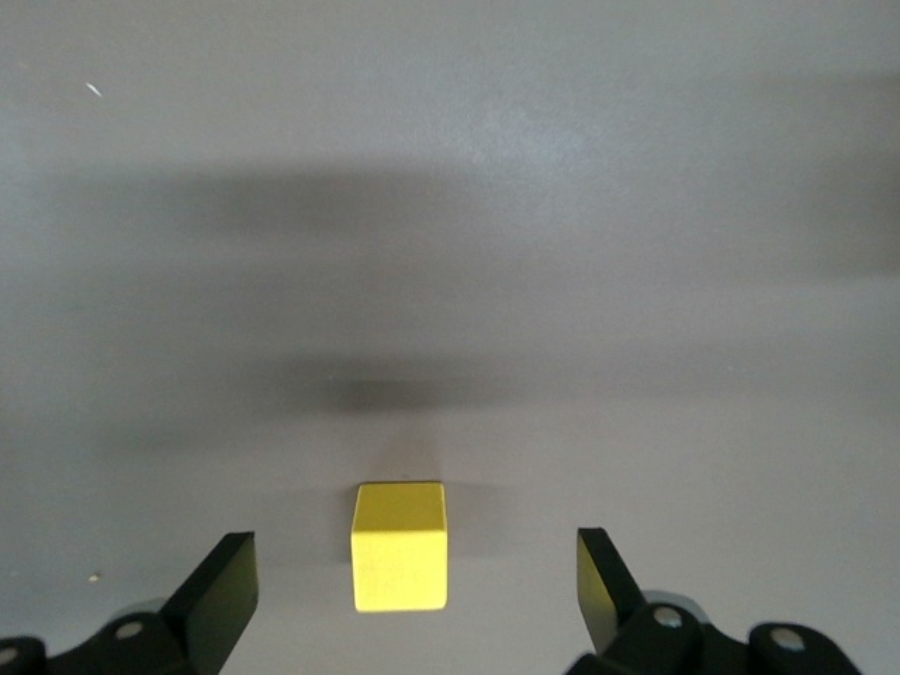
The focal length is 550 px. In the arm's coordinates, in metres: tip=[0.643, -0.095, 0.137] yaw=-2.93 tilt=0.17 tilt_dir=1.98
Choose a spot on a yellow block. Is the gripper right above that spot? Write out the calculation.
Yellow block: pixel (398, 537)
Spot straight below the gripper: (422, 377)
Gap right in the picture ≈ -0.014 m
Gap up in the picture ≈ -0.069 m
Picture right, in the arm's axes = (cos(yaw), sin(yaw)) = (cos(-2.93), sin(-2.93)) = (-0.978, -0.210)
Picture up, in the arm's axes = (-sin(yaw), cos(yaw)) = (0.210, -0.978)
Move = gap right × picture right + gap up × picture up = -0.014 × (-0.978, -0.210) + (-0.069) × (0.210, -0.978) = (-0.001, 0.070) m
New position = tip + move = (0.643, -0.095) + (-0.001, 0.070) = (0.642, -0.025) m
Length of the move = √((-0.001)² + 0.070²) = 0.070 m
Lined up (within 0.02 m)? 0.070 ≥ 0.02, so no
